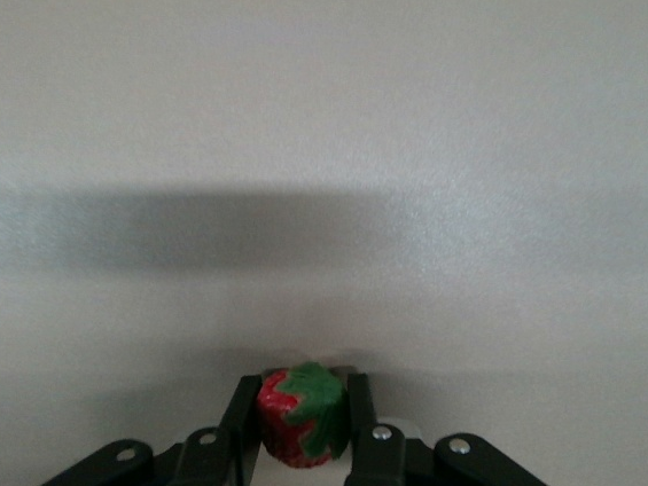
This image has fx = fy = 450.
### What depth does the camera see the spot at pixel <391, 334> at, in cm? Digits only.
16.3

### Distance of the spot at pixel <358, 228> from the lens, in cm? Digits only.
16.2

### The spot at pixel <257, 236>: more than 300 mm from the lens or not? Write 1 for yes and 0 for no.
0

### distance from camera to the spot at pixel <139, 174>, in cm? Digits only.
16.2

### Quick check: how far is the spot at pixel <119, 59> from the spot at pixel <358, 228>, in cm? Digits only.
10.6

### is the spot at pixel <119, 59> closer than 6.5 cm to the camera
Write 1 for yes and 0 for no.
0

